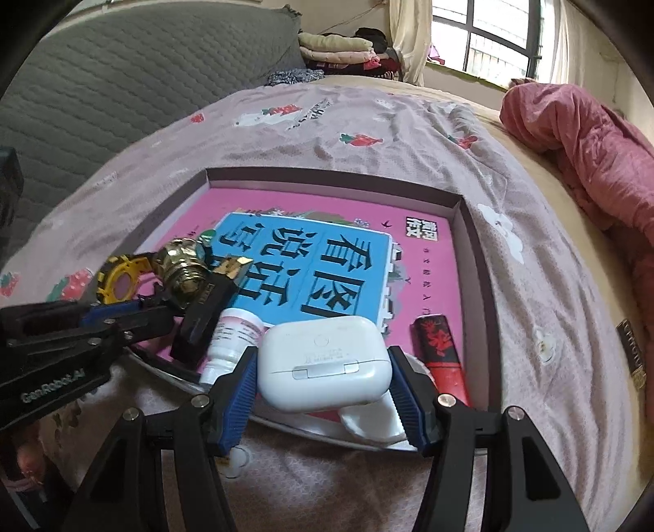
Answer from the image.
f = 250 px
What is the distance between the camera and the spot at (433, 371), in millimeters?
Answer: 123 mm
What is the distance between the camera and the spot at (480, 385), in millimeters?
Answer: 113 mm
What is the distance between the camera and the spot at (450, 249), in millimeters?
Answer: 200 mm
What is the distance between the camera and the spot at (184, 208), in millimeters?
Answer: 248 mm
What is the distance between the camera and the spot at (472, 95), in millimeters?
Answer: 1678 mm
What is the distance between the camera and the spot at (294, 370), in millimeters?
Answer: 96 mm
